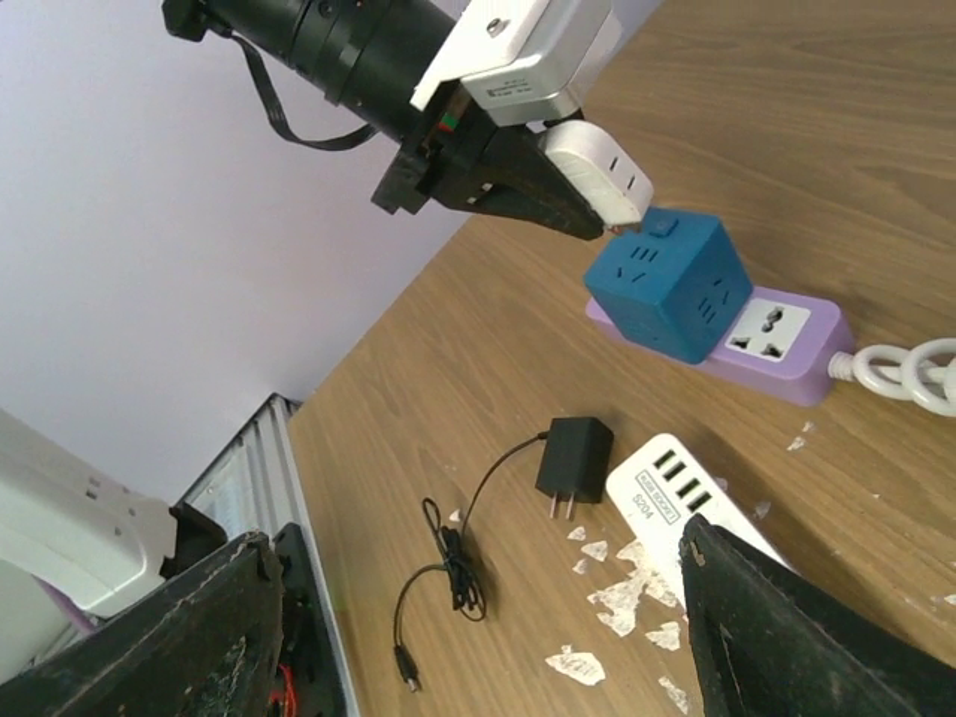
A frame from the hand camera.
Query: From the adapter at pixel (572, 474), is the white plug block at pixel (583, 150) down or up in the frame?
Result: up
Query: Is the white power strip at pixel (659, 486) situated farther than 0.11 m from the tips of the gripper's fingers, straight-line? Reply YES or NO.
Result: YES
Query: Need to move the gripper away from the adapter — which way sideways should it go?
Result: left
